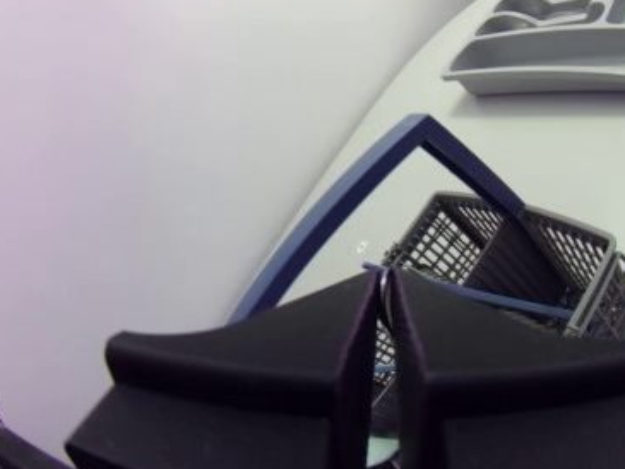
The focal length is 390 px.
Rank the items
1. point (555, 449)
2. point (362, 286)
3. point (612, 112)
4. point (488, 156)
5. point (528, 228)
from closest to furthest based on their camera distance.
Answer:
point (555, 449) < point (362, 286) < point (528, 228) < point (612, 112) < point (488, 156)

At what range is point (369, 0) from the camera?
76.1cm

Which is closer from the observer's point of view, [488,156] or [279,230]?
[488,156]

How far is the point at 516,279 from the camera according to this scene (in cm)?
22.0

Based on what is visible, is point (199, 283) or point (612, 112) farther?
point (199, 283)

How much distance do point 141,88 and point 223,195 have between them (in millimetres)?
255

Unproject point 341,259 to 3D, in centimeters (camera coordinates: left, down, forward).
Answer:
(-4.1, 3.5, 55.1)

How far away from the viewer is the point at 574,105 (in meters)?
0.346

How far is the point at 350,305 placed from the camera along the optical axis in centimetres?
7.5

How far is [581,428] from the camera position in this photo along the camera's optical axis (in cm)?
3.3

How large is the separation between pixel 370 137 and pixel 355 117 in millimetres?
120

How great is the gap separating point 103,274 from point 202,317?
21.2 cm

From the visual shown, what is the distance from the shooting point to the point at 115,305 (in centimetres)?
66.9

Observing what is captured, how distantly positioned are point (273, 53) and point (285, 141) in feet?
0.581

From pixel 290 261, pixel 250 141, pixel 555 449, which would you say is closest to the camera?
pixel 555 449

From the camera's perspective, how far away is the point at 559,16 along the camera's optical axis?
0.437 metres

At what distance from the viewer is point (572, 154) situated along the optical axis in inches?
12.54

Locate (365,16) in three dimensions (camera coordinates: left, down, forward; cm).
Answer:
(-10.5, -48.7, 76.6)

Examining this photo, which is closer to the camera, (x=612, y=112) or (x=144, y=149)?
(x=612, y=112)

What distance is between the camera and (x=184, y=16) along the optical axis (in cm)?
62.2

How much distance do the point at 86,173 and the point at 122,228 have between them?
4.66 inches

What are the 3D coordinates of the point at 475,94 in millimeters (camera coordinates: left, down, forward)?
(-237, -205, 509)

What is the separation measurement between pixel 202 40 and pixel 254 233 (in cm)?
38.5
